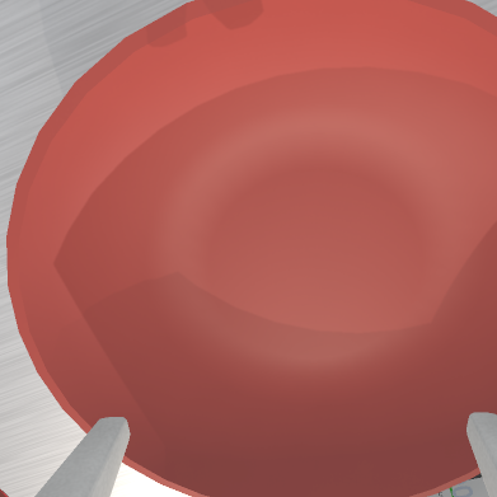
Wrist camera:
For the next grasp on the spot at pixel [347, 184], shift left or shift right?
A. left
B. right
B
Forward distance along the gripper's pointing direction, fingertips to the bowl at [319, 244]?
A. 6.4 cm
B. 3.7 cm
A
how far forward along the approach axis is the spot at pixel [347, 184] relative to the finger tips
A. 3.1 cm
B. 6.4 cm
B
